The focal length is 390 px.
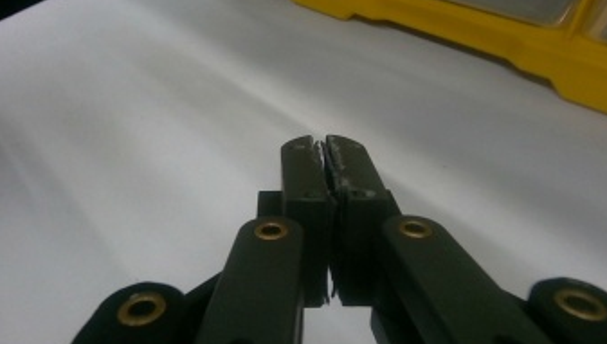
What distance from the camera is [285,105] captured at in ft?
0.741

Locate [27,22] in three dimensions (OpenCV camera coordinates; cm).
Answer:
(-24.2, -13.1, 33.7)

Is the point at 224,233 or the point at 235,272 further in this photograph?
the point at 224,233

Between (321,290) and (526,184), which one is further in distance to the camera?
(526,184)

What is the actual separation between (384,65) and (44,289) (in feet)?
0.696

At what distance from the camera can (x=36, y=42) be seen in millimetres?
311

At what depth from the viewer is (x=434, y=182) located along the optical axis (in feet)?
0.590

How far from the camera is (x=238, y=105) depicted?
231 millimetres

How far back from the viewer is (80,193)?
0.201m

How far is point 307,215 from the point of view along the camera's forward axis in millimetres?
81

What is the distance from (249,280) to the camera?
0.061m

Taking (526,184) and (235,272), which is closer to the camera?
(235,272)

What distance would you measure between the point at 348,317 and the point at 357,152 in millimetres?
74

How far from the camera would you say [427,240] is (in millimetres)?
72

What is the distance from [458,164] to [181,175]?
0.137 m

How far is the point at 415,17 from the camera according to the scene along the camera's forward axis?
9.37 inches

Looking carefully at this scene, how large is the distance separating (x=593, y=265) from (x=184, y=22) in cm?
29.3

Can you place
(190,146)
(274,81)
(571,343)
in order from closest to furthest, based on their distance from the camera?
(571,343)
(190,146)
(274,81)

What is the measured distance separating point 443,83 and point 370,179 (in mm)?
155

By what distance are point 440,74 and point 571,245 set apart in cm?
11.5

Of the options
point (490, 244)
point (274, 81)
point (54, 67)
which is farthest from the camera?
point (54, 67)

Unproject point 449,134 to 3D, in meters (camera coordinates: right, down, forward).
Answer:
(0.072, -0.019, 0.197)

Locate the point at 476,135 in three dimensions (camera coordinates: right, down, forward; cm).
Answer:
(8.5, -1.7, 19.5)
